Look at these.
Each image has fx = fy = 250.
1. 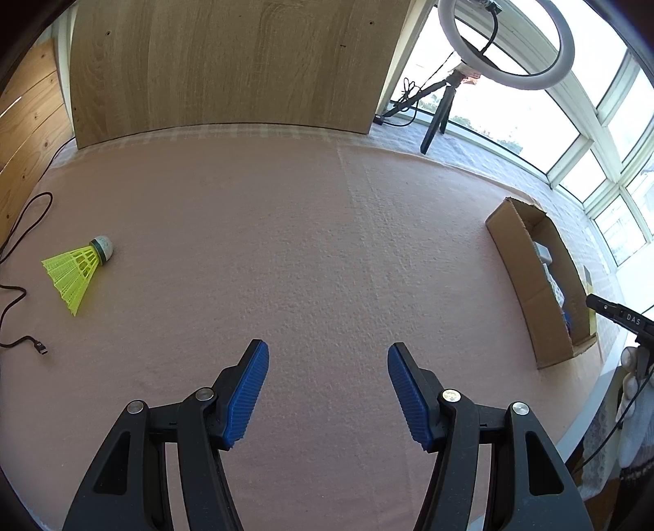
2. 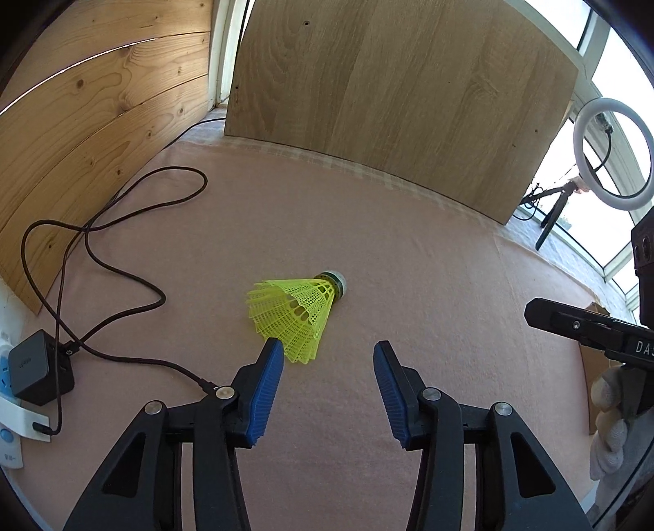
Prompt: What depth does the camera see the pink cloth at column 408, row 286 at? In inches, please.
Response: 9.9

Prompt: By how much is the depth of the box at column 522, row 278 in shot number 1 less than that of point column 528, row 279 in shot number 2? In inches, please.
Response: 2.2

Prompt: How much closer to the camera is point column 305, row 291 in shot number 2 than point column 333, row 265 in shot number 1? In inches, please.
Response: 3.2

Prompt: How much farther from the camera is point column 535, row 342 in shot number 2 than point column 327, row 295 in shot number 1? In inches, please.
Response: 1.5

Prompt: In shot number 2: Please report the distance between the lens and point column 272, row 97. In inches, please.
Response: 11.7

